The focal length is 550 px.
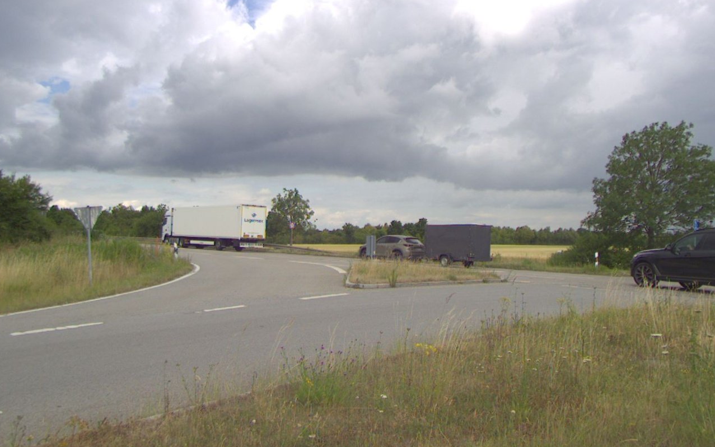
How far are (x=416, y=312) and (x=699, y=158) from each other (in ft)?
102

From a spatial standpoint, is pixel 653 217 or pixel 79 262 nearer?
pixel 79 262

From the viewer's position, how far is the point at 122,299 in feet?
37.5

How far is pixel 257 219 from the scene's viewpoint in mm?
46486

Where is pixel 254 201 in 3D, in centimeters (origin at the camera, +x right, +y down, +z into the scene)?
(-882, -173, 4618)

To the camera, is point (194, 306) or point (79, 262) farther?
point (79, 262)

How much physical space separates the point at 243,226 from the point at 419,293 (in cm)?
3479

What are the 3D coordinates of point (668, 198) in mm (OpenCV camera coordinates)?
(16977, -1336, 31981)

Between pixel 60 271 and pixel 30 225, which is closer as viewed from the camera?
pixel 60 271

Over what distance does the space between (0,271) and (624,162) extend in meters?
32.9

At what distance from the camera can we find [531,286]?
48.9 ft

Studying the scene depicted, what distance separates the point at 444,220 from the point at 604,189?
10485 millimetres

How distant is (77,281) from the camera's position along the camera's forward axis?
545 inches

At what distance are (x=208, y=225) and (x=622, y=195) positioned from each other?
110ft

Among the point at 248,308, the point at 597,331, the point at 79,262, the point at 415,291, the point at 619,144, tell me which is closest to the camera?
the point at 597,331

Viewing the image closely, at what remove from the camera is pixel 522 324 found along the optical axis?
308 inches

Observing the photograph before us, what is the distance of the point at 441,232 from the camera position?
30.6 meters

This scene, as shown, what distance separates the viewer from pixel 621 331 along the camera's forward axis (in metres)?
7.41

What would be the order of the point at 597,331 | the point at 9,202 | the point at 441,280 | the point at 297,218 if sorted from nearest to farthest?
the point at 597,331 < the point at 441,280 < the point at 9,202 < the point at 297,218

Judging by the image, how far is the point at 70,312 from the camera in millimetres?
9620

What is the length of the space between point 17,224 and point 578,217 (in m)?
35.6

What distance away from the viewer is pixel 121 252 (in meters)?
20.4

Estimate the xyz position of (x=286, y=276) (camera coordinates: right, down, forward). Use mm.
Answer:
(-2200, 1555, 16681)
